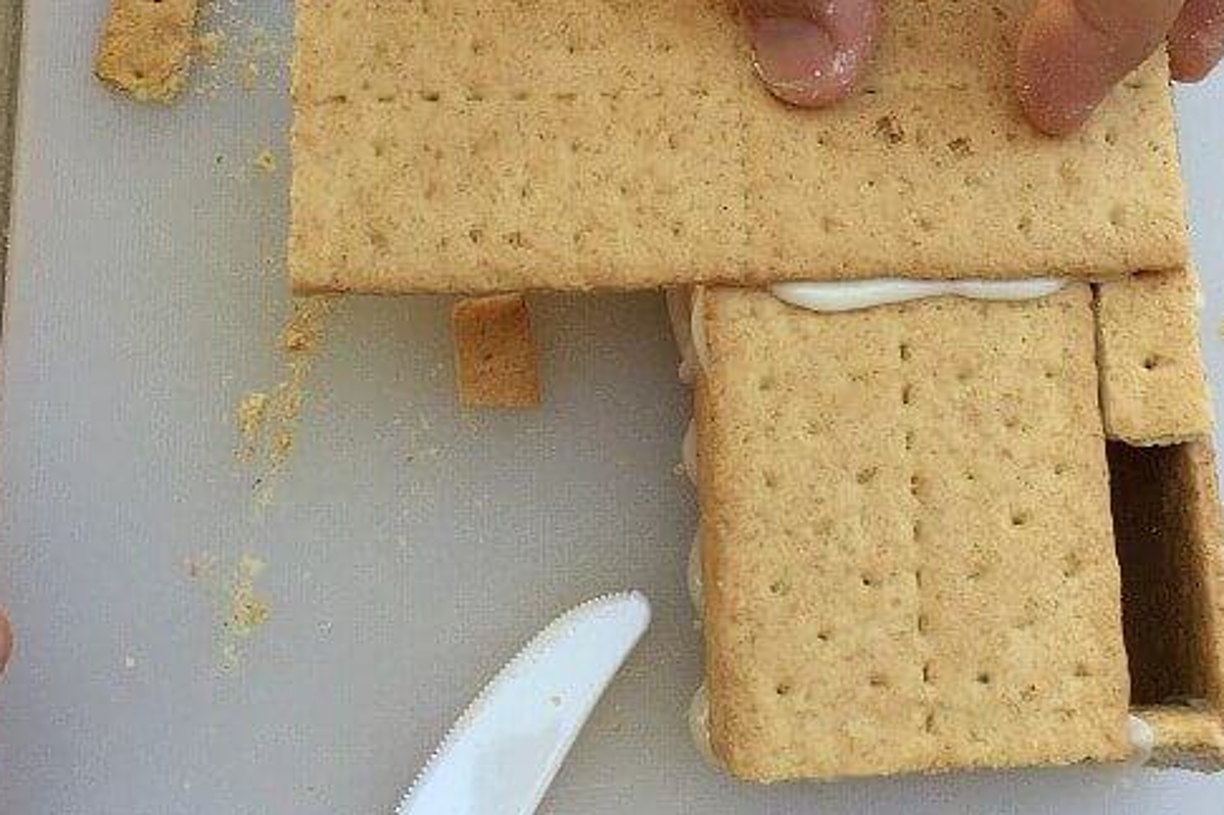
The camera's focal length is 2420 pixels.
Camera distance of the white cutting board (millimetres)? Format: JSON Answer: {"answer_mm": 373}
